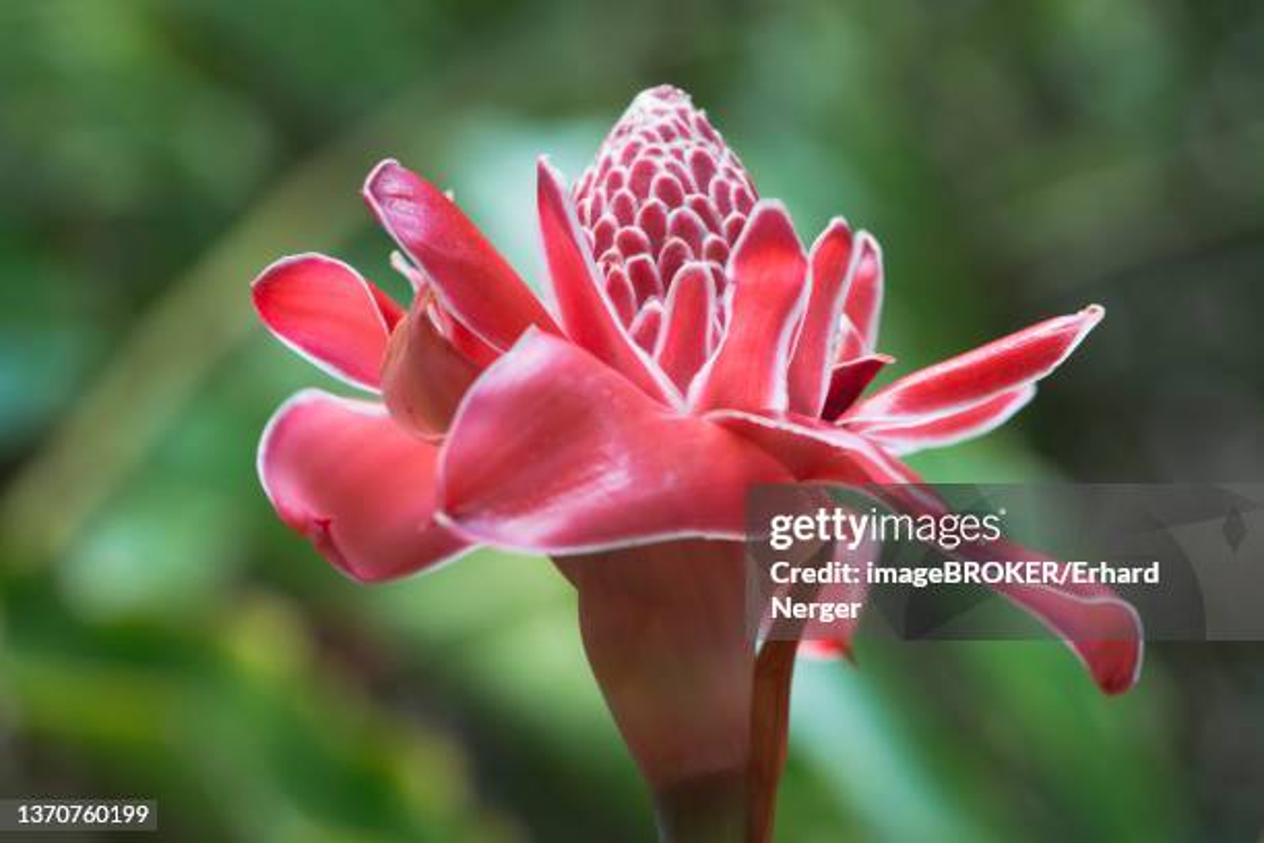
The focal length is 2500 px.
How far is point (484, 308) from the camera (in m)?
0.37
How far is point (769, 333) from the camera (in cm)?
36.9
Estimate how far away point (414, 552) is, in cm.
35.3
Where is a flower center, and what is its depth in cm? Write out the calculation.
Location: (661, 199)
Opposite edges: (639, 310), (682, 91)
Span in the image = sqrt((682 - 639)**2 + (310 - 91)**2) = 223 px
True span ~ 3.7 cm
Distance from the camera = focal length * true span / span in the image = 2500 * 3.7 / 223 = 41.5 cm
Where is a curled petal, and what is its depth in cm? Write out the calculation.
Location: (903, 490)
Opposite edges: (721, 412), (1139, 660)
Span in the image = sqrt((1139 - 721)**2 + (660 - 412)**2) = 486 px
True span ~ 6.7 cm
Distance from the camera = focal length * true span / span in the image = 2500 * 6.7 / 486 = 34.5 cm
